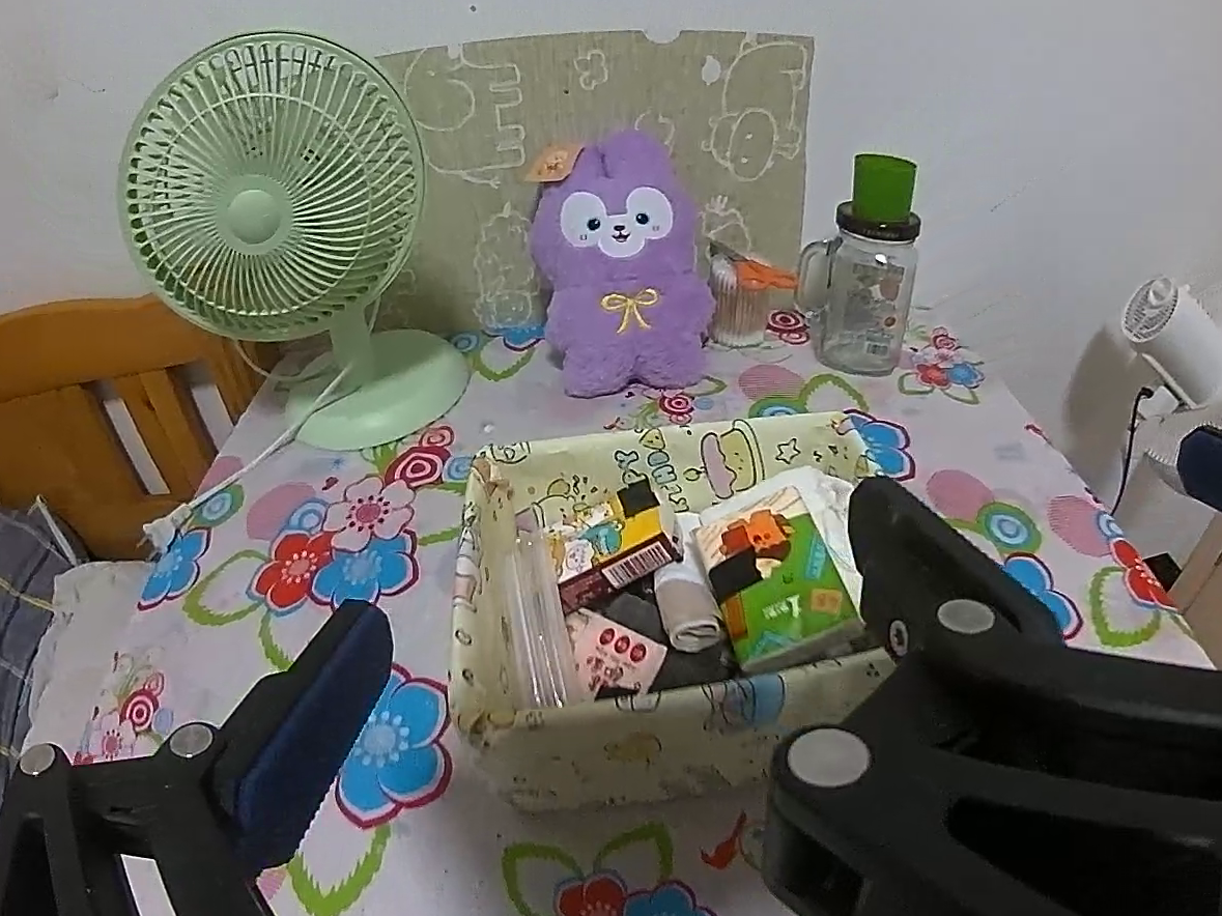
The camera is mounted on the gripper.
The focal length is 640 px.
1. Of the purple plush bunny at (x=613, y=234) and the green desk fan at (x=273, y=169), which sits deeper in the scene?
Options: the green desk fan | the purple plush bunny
the purple plush bunny
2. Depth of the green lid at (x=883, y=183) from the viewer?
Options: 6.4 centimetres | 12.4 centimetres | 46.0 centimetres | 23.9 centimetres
46.0 centimetres
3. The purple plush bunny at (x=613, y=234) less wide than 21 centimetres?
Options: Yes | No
Yes
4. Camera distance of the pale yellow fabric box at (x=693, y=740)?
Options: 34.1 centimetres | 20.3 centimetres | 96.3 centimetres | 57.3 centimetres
20.3 centimetres
